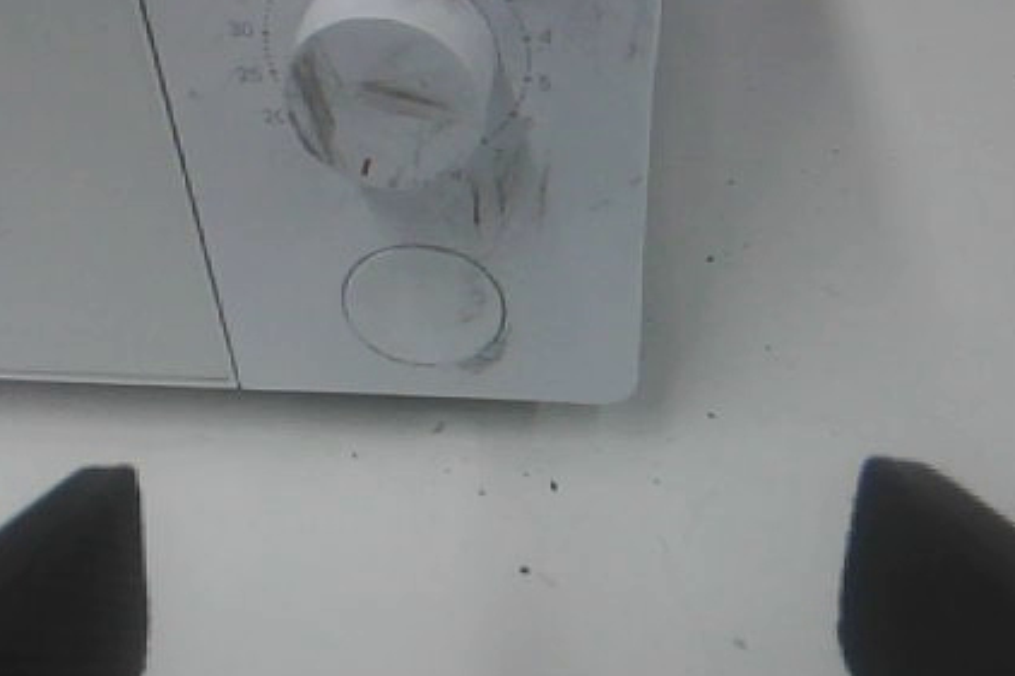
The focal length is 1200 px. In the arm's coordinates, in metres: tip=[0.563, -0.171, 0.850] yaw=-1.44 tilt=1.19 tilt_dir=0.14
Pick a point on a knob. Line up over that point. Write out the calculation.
Knob: pixel (393, 61)
Where the gripper would land: below the picture
Offset right in the picture ≈ -0.016 m
Offset up in the picture ≈ 0.102 m
Picture right, in the arm's axes = (cos(yaw), sin(yaw)) = (cos(-1.44), sin(-1.44)) = (0.130, -0.991)
Picture up, in the arm's axes = (-sin(yaw), cos(yaw)) = (0.991, 0.130)
Move = offset right × picture right + offset up × picture up = -0.016 × (0.130, -0.991) + 0.102 × (0.991, 0.130) = (0.099, 0.029) m
New position = tip + move = (0.563, -0.171) + (0.099, 0.029) = (0.662, -0.142) m
Length of the move = √(0.099² + 0.029²) = 0.103 m
Lined up before moving (within 0.02 m)? 0.103 ≥ 0.02, so no
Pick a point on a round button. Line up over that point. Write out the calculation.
Round button: pixel (426, 306)
Where the gripper would land: below the picture
Offset right in the picture ≈ -0.012 m
Offset up in the picture ≈ 0.114 m
Picture right, in the arm's axes = (cos(yaw), sin(yaw)) = (cos(-1.44), sin(-1.44)) = (0.130, -0.991)
Picture up, in the arm's axes = (-sin(yaw), cos(yaw)) = (0.991, 0.130)
Move = offset right × picture right + offset up × picture up = -0.012 × (0.130, -0.991) + 0.114 × (0.991, 0.130) = (0.111, 0.027) m
New position = tip + move = (0.563, -0.171) + (0.111, 0.027) = (0.674, -0.144) m
Length of the move = √(0.111² + 0.027²) = 0.114 m
Lined up before moving (within 0.02 m)? 0.114 ≥ 0.02, so no
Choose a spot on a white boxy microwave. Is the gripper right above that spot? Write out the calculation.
White boxy microwave: pixel (181, 44)
Where the gripper would land: below the picture
Offset right in the picture ≈ -0.056 m
Offset up in the picture ≈ 0.123 m
Picture right, in the arm's axes = (cos(yaw), sin(yaw)) = (cos(-1.44), sin(-1.44)) = (0.130, -0.991)
Picture up, in the arm's axes = (-sin(yaw), cos(yaw)) = (0.991, 0.130)
Move = offset right × picture right + offset up × picture up = -0.056 × (0.130, -0.991) + 0.123 × (0.991, 0.130) = (0.115, 0.071) m
New position = tip + move = (0.563, -0.171) + (0.115, 0.071) = (0.678, -0.100) m
Length of the move = √(0.115² + 0.071²) = 0.135 m
Lined up (within 0.02 m)? 0.135 ≥ 0.02, so no
